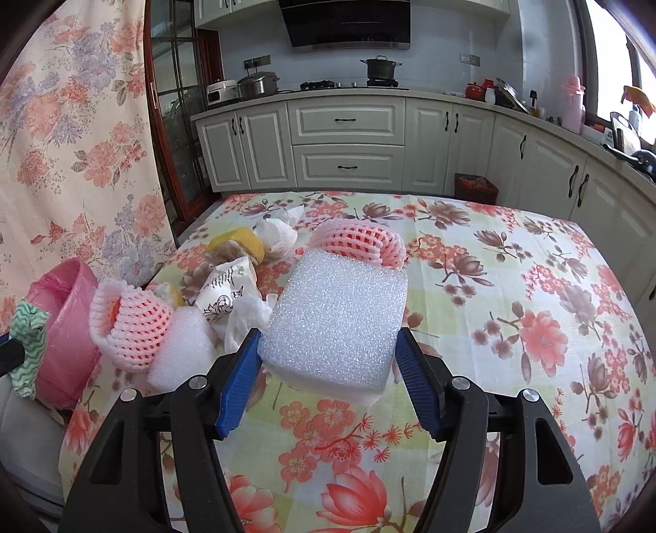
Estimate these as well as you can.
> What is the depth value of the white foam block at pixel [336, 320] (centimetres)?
11.4 centimetres
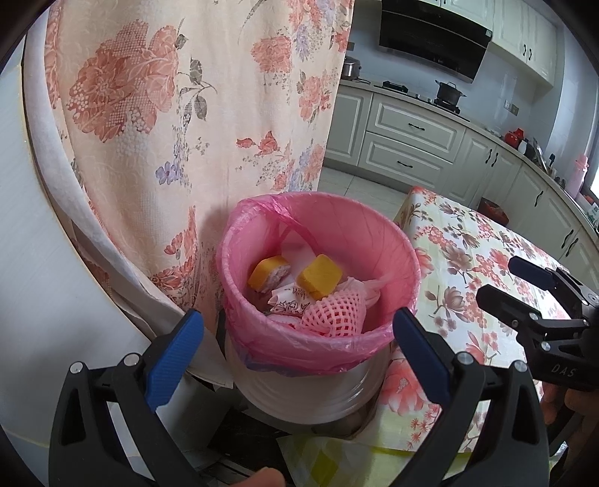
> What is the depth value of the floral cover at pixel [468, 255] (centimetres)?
38.9 centimetres
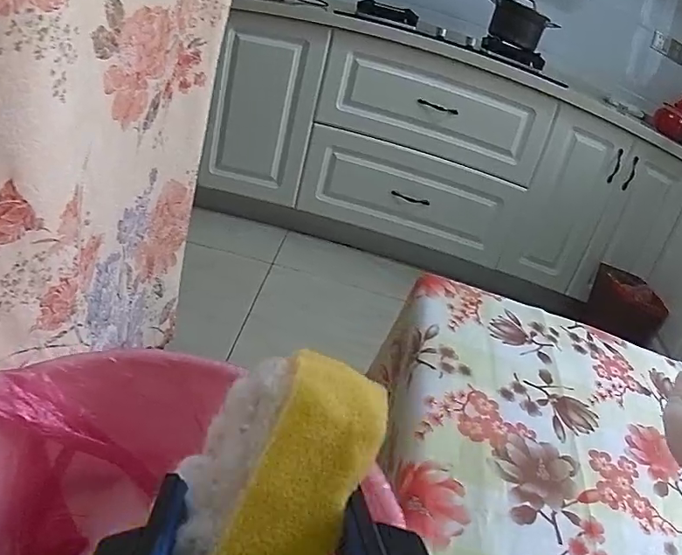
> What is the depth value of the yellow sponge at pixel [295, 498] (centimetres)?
9.5 centimetres
